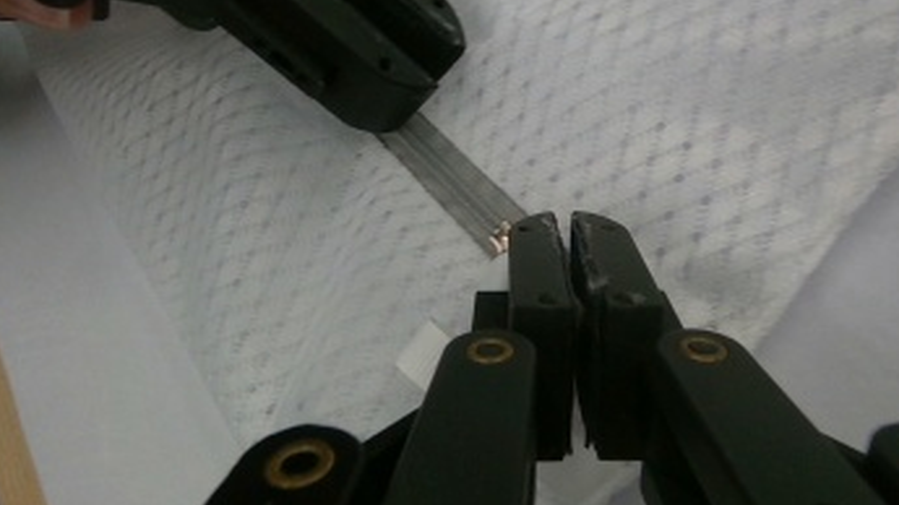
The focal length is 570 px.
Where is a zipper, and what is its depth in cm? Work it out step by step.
Location: (472, 199)
Edge pixels: (437, 198), (470, 165)
Size in the image = sqrt((470 - 437)^2 + (198 - 165)^2) = 47 px
Actual size: about 1.1 cm
Distance = focal length * actual size / size in the image = 570 * 1.1 / 47 = 13.3 cm
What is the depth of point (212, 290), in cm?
14.1
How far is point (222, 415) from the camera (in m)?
0.131
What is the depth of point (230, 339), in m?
0.135
